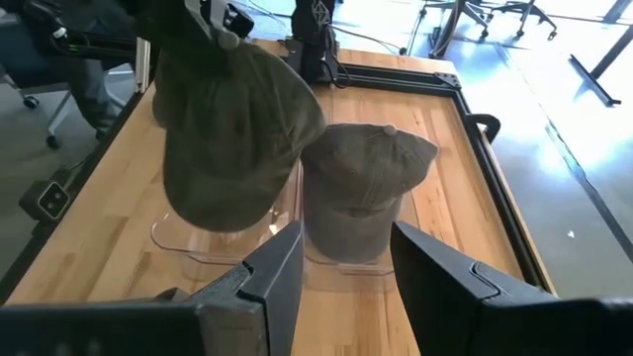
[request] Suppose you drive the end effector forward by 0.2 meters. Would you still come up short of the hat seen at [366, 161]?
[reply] yes
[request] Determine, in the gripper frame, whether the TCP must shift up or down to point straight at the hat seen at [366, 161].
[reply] down
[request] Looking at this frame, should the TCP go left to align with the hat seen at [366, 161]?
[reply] no
